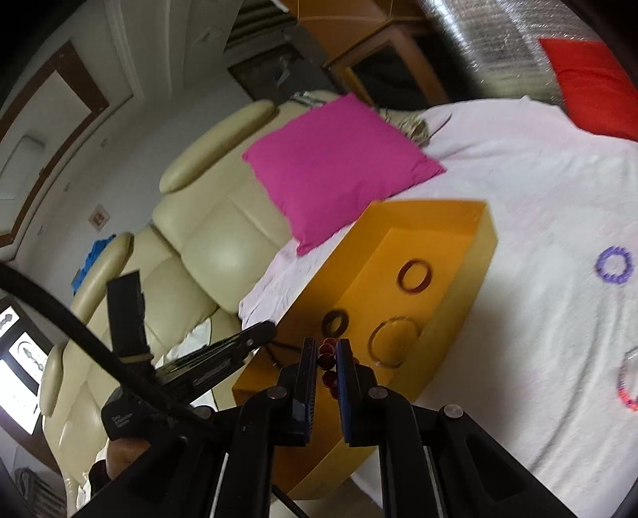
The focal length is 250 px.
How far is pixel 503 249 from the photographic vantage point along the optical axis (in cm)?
24.2

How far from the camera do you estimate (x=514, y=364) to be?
159 mm

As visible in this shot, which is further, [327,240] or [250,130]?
[250,130]

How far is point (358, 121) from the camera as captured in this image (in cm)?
50.9

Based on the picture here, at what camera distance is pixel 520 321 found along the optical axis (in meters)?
0.179

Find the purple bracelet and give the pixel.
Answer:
(615, 264)

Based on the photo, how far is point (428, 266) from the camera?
28.8cm

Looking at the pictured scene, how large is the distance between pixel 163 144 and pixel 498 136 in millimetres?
4349

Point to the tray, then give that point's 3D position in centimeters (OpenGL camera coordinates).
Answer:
(459, 315), at (13.1, -3.3, -20.9)

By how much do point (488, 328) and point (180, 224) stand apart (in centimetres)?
83.5

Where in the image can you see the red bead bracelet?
(327, 361)

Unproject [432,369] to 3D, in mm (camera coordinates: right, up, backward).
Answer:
(103, -84, -203)

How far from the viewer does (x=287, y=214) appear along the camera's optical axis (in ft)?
1.806

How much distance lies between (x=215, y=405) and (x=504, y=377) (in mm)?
442

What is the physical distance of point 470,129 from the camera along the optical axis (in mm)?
437

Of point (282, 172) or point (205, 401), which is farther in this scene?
point (282, 172)

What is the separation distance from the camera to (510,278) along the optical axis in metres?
0.213

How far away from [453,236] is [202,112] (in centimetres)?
451.1

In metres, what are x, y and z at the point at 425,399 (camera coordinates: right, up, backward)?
(0.096, -0.112, -0.198)

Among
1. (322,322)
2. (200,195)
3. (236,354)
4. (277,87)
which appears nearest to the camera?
(236,354)
